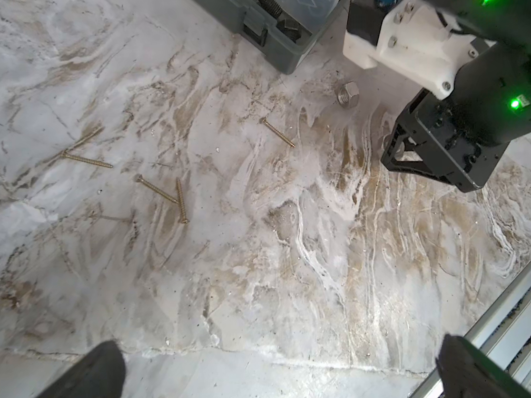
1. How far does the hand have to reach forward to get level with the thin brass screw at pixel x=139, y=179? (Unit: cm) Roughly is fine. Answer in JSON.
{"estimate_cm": 18}
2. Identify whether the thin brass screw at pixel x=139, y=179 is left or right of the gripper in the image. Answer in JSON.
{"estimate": "left"}
